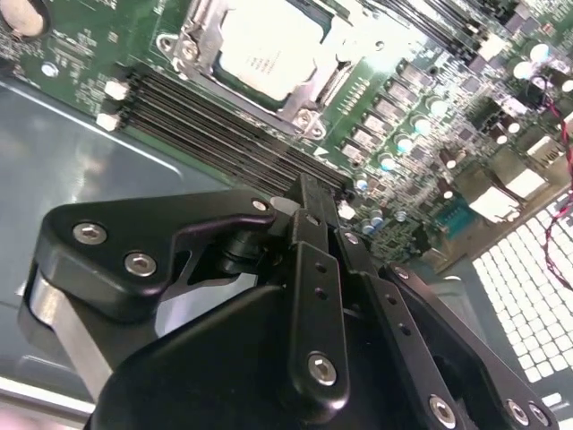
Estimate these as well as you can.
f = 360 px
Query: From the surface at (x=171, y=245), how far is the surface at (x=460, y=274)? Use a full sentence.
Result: The direct distance between the surface at (x=171, y=245) and the surface at (x=460, y=274) works out to 0.198 m.
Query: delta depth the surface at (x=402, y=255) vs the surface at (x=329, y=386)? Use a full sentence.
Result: The offset in depth of the surface at (x=402, y=255) relative to the surface at (x=329, y=386) is 0.207 m.
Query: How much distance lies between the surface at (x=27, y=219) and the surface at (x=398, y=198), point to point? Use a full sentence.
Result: Taking depth into account, the surface at (x=27, y=219) and the surface at (x=398, y=198) are 0.266 m apart.
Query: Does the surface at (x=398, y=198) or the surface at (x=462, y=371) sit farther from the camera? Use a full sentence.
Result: Between the surface at (x=398, y=198) and the surface at (x=462, y=371), the one lying at greater depth is the surface at (x=398, y=198).
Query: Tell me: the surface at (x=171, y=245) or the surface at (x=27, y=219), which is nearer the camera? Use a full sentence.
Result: Between the surface at (x=171, y=245) and the surface at (x=27, y=219), the one more in the foreground is the surface at (x=171, y=245).
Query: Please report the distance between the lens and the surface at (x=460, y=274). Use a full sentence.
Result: The surface at (x=460, y=274) appears at a camera distance of 0.220 m.
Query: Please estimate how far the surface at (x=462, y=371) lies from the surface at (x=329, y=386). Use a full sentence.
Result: The distance of the surface at (x=462, y=371) from the surface at (x=329, y=386) is about 0.051 m.
